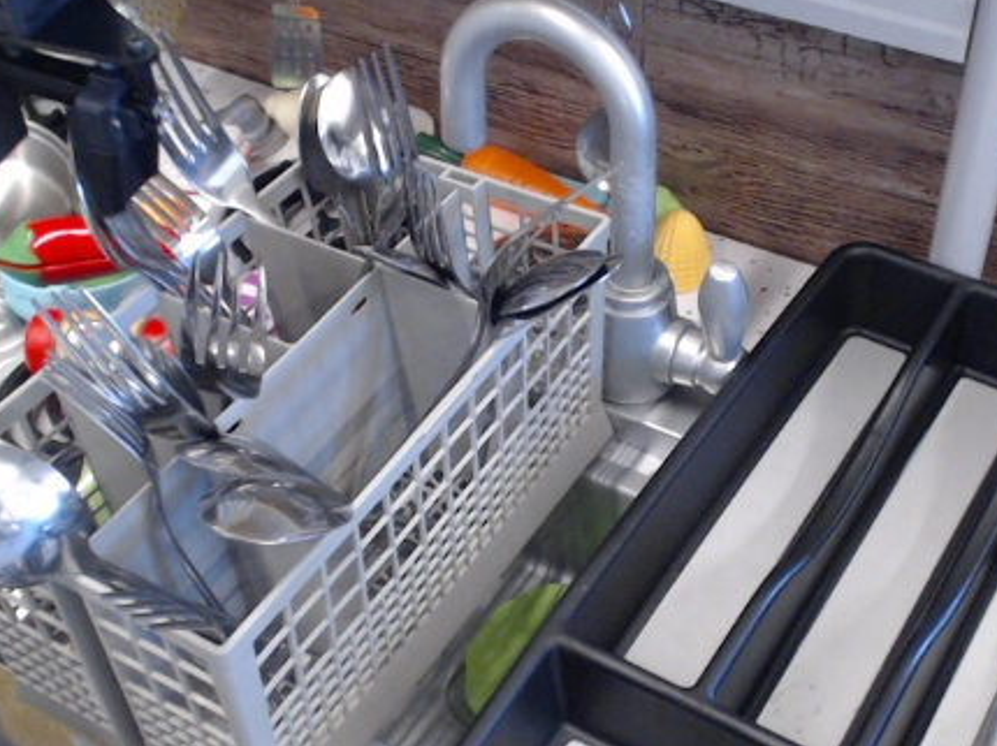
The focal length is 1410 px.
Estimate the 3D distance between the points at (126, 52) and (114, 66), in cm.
1.5
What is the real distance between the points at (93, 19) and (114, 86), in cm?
2.1
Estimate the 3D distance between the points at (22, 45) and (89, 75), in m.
0.020
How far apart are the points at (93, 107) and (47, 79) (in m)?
0.026
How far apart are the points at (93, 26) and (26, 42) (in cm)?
2.0
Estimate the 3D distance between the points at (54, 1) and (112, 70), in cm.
2.7
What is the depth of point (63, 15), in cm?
43.4
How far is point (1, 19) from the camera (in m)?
0.422
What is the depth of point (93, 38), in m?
0.427
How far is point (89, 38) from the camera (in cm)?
42.7
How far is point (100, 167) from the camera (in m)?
0.450
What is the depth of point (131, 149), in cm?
46.8
